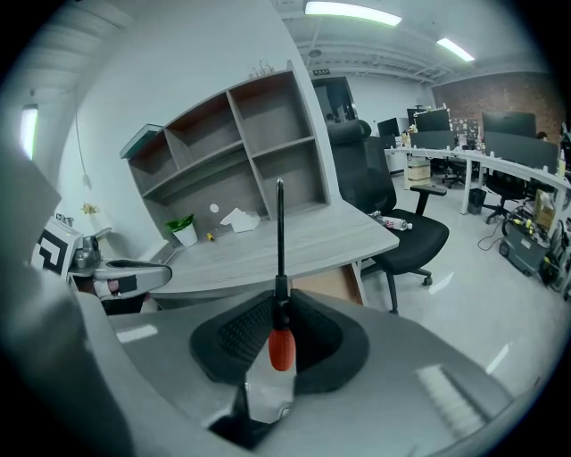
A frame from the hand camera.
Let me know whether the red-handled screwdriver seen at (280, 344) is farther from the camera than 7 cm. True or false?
True
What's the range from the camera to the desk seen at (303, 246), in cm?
Somewhere near 35.8 cm.
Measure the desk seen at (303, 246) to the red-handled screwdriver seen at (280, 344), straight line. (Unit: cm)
That's roughly 26.8 cm.
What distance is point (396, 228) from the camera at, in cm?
Depth: 66.8 cm.
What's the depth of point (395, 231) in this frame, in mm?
Roughly 653 mm.
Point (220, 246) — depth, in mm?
Looks like 512 mm.
